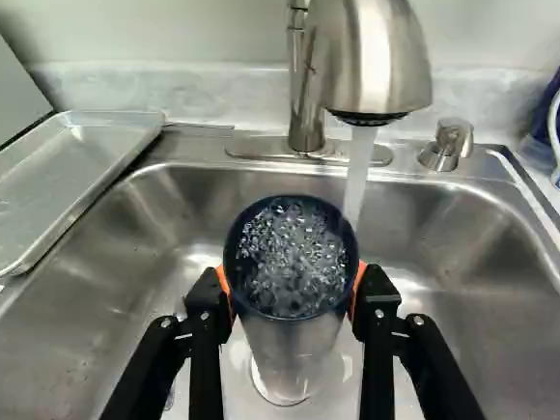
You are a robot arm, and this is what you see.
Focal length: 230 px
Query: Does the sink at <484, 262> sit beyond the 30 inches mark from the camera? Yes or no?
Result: No.
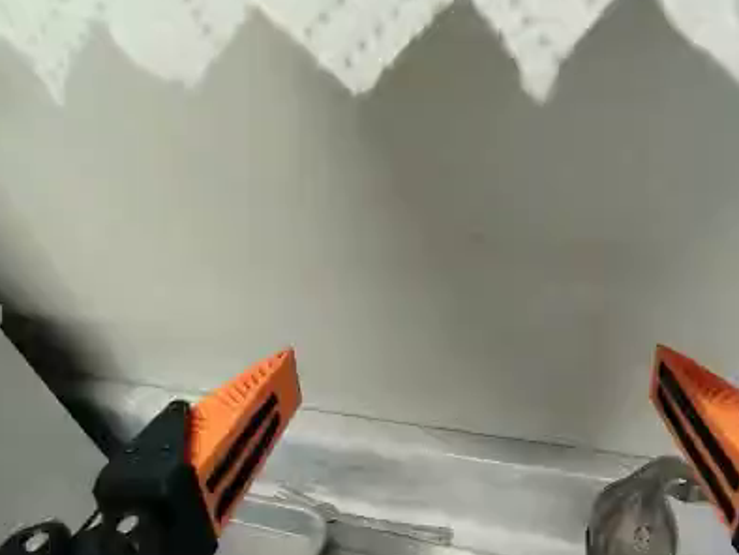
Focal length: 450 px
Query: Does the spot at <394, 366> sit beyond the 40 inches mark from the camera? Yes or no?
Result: No.
